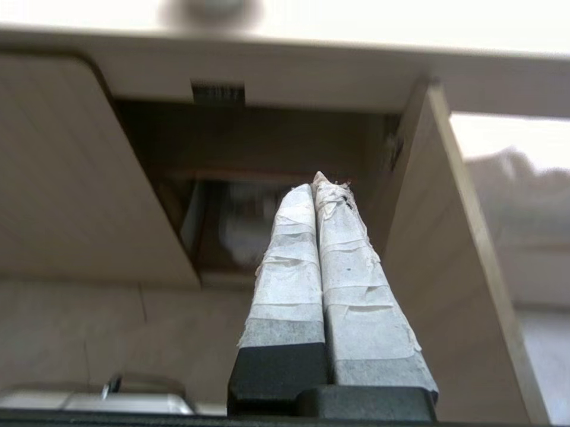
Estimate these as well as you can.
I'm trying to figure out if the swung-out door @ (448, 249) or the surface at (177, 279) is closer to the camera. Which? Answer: the swung-out door @ (448, 249)
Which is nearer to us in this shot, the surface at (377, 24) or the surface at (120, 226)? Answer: the surface at (377, 24)
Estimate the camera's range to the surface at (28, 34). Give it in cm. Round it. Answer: 41 cm
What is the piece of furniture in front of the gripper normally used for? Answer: It is normally used for storing things behind its doors.
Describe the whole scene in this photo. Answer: A gripper with two fingers wrapped in pale, worn tape points toward a cabinet under a light-coloured top. The cabinet's doors stand apart, showing a dark interior with some blurry pale items inside. The floor has a tiled look, and a bright area is visible on the right.
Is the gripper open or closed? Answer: Closed, or nearly so
